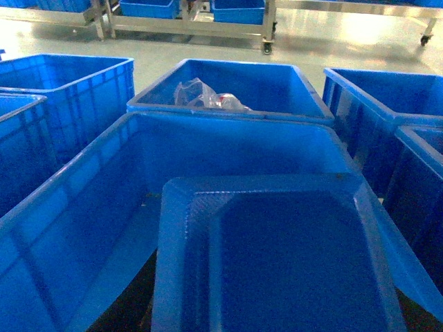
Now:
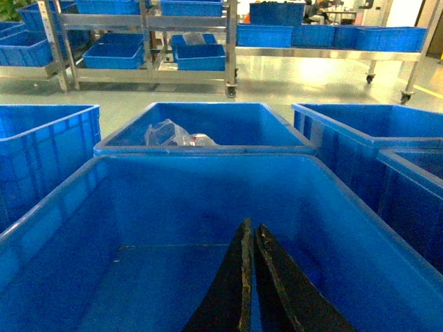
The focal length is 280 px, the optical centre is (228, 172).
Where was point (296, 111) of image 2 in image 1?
[328, 76]
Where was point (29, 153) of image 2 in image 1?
[71, 103]
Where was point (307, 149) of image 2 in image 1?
[325, 119]
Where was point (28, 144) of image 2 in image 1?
[70, 95]
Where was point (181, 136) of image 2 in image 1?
[208, 96]
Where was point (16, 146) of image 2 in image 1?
[60, 97]
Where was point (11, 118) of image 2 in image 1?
[55, 68]
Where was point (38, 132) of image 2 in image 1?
[79, 84]
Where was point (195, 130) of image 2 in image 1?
[223, 89]
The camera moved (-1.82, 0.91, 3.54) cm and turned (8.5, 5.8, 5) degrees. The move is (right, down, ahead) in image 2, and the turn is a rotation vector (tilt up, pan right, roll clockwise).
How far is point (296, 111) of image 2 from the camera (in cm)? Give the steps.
Match in image 1: (328, 76)
Lens distortion: small
Corrected for the turn = (328, 76) rotated by (-8.5, -5.8, -5) degrees = (287, 116)
Disparity in x = 287 - 296 = -9 px, too small to triangulate
Depth by eye ~ 84.4 cm
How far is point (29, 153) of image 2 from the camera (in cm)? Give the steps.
Match in image 1: (71, 103)
Lens distortion: small
Corrected for the turn = (71, 103) rotated by (-8.5, -5.8, -5) degrees = (32, 158)
Disparity in y = 158 - 153 = 5 px, too small to triangulate
Depth by eye ~ 52.9 cm
